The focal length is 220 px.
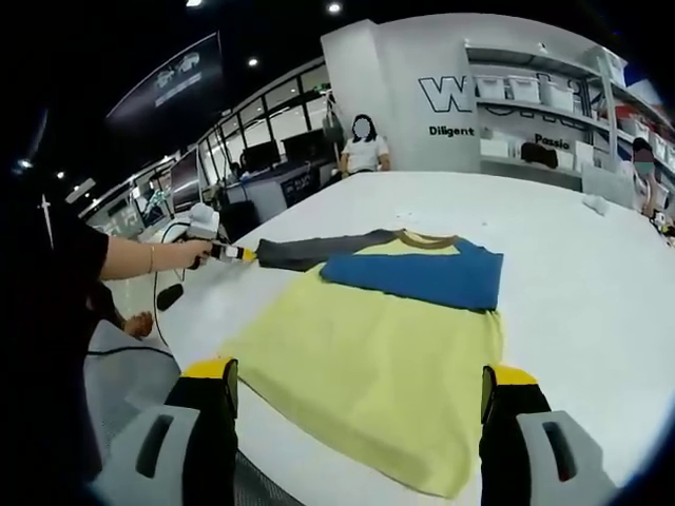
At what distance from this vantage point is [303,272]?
437 mm

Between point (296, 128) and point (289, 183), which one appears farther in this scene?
point (296, 128)

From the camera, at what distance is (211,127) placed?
4.12 metres

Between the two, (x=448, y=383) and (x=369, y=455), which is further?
(x=448, y=383)

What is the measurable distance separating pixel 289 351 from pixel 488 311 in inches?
10.76

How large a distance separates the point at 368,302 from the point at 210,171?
6.72m

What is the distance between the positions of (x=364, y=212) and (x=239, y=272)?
0.38 m

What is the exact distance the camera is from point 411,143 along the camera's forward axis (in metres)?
2.32

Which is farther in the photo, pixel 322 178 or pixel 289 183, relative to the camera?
pixel 322 178

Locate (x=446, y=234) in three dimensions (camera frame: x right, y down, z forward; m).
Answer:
(0.210, -0.067, 0.450)

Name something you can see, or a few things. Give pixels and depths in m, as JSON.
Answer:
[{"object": "garment", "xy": [390, 337], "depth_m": 0.265}]

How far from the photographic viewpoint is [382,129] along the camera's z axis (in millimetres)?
2136

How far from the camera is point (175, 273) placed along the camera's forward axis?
0.59 m

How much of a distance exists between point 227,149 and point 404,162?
4.50 meters

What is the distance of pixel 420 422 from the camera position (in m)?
0.17

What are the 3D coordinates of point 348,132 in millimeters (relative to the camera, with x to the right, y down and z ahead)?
(-18, -1537, 2246)

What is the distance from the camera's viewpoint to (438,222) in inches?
19.80

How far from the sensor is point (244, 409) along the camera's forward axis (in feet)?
0.68
